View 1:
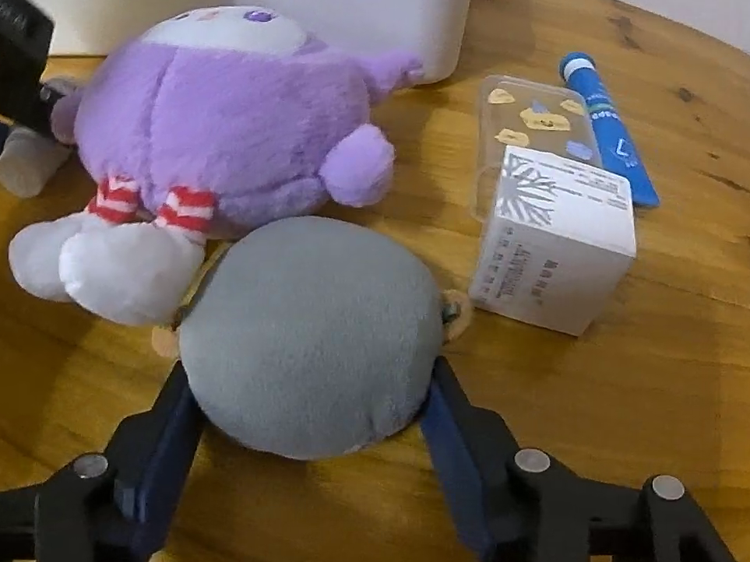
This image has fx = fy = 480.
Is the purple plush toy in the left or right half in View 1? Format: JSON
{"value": "left"}
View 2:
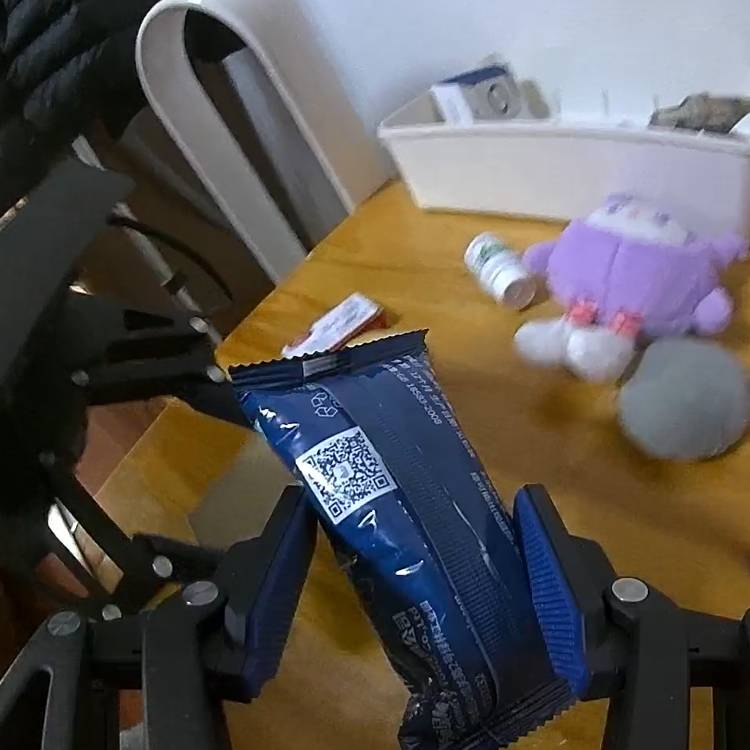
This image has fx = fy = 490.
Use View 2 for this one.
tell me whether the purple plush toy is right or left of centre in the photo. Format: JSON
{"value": "right"}
